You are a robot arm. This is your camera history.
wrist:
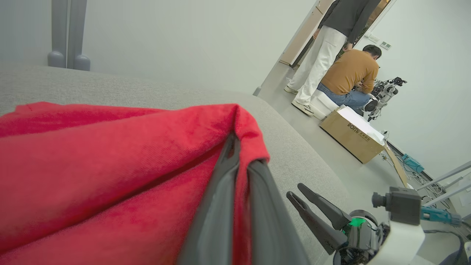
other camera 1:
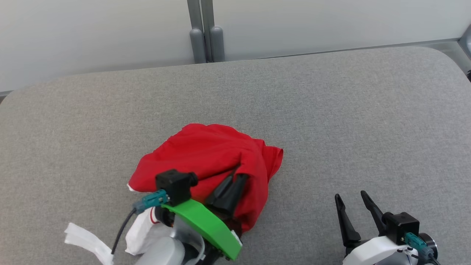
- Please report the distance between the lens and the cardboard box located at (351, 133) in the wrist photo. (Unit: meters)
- 1.8 metres
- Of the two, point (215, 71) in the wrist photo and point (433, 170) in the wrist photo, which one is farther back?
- point (433, 170) in the wrist photo
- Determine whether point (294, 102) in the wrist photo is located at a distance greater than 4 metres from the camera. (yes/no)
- no
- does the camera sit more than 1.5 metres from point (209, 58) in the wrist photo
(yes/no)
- no
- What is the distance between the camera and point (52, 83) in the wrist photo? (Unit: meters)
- 0.3 metres
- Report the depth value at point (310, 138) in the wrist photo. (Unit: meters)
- 1.7 metres
